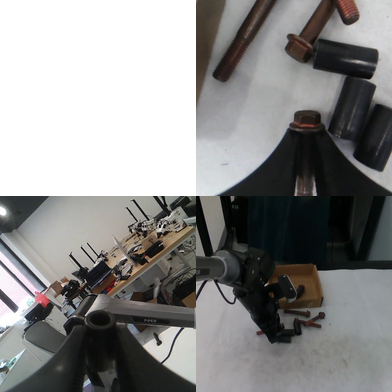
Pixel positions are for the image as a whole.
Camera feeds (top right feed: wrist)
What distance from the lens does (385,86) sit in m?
0.12

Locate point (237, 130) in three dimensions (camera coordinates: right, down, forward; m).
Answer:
(-0.035, 0.020, 0.128)

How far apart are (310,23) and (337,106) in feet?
0.16

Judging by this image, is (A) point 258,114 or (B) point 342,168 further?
(A) point 258,114

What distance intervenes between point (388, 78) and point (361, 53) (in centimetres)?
2.8

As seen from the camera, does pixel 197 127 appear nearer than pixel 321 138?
No

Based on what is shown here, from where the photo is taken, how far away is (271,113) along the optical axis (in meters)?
0.13

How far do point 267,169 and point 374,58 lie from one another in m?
0.08

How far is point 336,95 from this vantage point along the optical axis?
0.12m

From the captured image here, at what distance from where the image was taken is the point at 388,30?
0.12m

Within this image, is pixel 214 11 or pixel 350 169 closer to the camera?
pixel 350 169

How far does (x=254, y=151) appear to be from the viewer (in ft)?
0.42

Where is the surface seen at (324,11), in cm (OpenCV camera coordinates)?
(1.7, -4.9, 11.2)

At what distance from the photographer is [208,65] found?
0.13 m

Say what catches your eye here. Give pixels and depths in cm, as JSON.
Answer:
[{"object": "bolt", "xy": [305, 120], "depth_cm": 10.9}]

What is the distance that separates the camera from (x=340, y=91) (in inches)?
4.84

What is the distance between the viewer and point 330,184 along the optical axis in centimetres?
6.7
